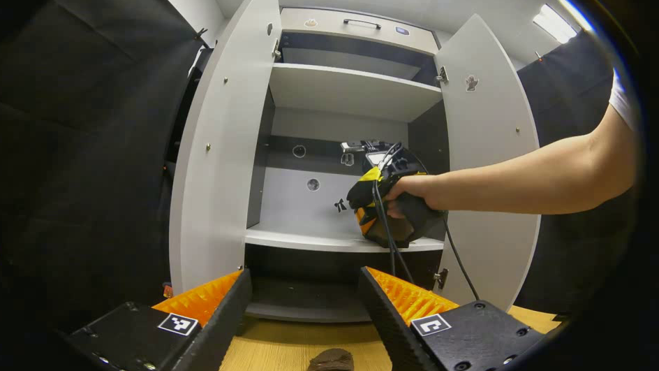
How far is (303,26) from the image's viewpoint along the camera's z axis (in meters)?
0.550

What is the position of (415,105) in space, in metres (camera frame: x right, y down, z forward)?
(0.294, -0.297, 0.666)

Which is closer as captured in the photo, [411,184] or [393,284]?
[393,284]

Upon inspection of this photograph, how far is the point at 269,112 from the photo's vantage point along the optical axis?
67.6 centimetres

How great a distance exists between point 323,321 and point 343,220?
41.6 centimetres

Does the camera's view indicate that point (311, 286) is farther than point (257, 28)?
Yes

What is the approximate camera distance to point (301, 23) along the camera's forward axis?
1.797ft

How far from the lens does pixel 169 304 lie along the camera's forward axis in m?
0.077

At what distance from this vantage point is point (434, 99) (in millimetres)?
601

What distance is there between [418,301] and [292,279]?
0.626 m

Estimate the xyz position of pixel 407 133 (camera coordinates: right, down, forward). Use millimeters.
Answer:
(299, -221, 792)

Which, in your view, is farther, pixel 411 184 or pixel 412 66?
pixel 412 66

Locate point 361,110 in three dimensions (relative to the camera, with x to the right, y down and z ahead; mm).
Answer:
(120, -303, 756)

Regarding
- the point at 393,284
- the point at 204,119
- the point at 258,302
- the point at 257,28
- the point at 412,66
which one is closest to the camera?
the point at 393,284

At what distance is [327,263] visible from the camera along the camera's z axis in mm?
697

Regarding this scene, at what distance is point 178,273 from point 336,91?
0.661 m

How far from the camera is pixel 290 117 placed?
75.6 cm

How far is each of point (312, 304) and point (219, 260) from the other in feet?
0.985

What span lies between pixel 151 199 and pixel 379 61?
1156mm

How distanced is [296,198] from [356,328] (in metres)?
0.521

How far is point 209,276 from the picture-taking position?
24.9 centimetres

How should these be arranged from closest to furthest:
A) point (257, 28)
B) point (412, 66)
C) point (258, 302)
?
point (257, 28) < point (258, 302) < point (412, 66)

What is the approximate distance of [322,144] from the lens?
766 mm
